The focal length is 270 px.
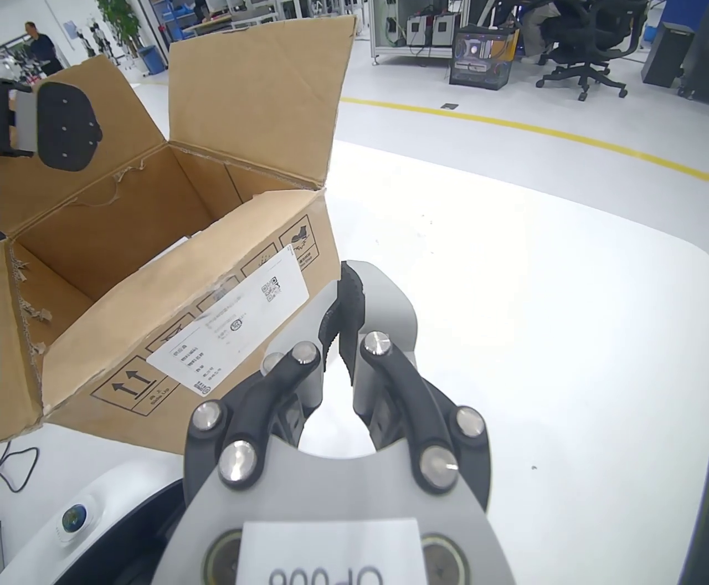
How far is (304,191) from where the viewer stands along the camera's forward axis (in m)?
0.233

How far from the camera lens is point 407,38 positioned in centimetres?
263.1

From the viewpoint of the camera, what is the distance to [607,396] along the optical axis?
0.763 ft

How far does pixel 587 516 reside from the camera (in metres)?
0.185

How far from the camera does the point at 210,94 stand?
28.7 cm

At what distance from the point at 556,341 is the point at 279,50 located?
0.388 metres

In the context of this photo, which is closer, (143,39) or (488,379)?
(488,379)

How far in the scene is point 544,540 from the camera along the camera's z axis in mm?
182

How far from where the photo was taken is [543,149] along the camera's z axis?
154.1cm

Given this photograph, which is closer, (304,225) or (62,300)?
(304,225)

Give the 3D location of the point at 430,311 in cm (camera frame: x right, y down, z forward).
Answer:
(10.3, 3.2, 31.8)

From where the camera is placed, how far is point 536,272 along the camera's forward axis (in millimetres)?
325

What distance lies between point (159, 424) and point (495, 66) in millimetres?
3045

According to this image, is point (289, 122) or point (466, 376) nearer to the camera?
point (289, 122)

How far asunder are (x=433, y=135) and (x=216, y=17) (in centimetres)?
424.1

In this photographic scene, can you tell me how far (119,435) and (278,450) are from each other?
0.626 ft

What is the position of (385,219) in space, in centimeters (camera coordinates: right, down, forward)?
(6.7, -10.7, 43.1)

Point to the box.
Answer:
(165, 249)
